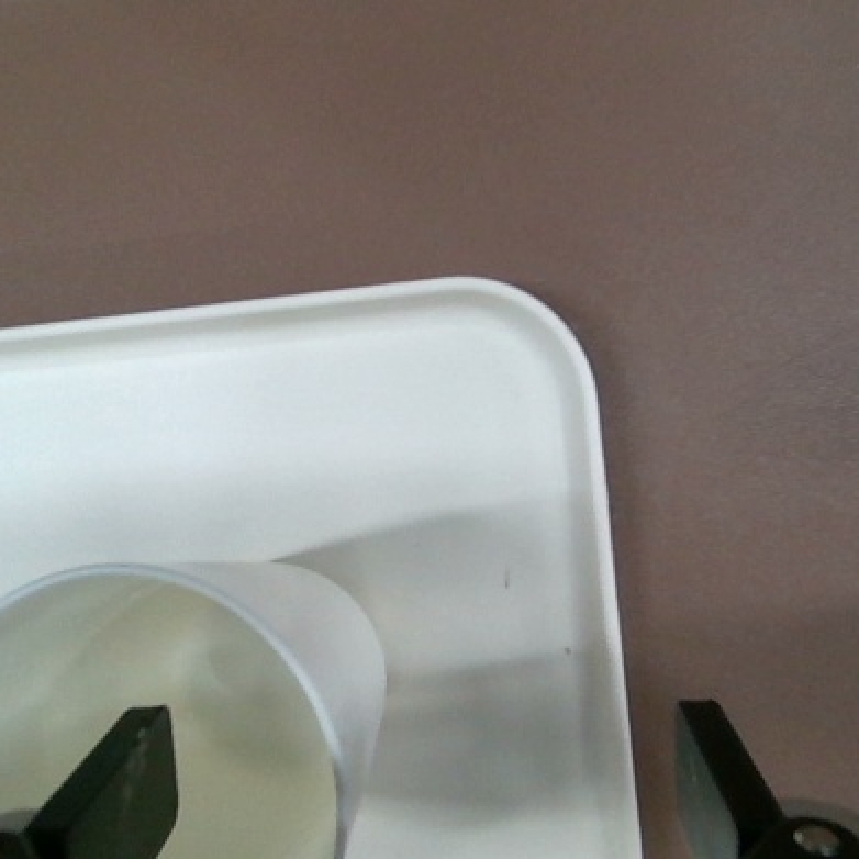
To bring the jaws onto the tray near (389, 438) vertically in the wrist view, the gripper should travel 45 mm up.
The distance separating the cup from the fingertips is 73 mm.
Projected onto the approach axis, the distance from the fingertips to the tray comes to 59 mm.
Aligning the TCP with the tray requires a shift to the left.
